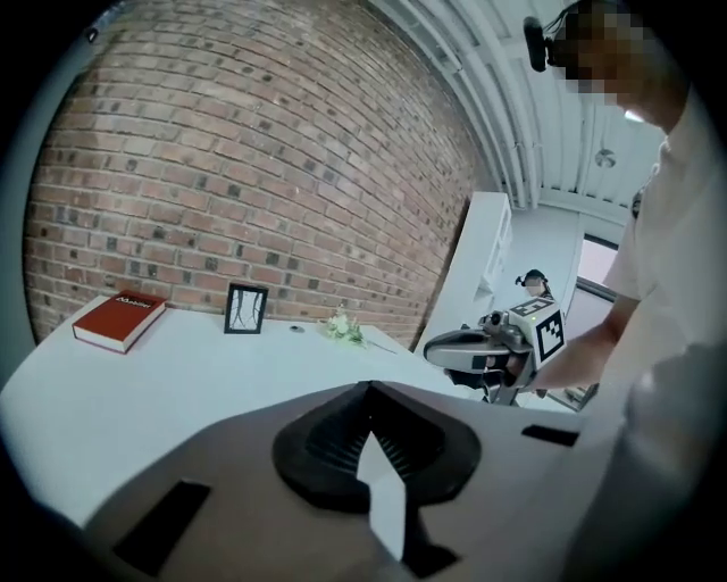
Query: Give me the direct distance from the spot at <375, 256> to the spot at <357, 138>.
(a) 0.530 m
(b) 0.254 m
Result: (a) 0.530 m
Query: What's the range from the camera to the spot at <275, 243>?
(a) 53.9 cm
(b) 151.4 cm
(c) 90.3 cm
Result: (a) 53.9 cm
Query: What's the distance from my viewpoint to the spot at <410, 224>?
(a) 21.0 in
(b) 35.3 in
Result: (b) 35.3 in
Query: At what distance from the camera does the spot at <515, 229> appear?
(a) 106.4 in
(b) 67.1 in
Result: (b) 67.1 in
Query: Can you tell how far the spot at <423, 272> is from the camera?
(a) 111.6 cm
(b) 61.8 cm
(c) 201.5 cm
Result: (a) 111.6 cm
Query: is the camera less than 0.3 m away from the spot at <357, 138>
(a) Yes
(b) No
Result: (b) No
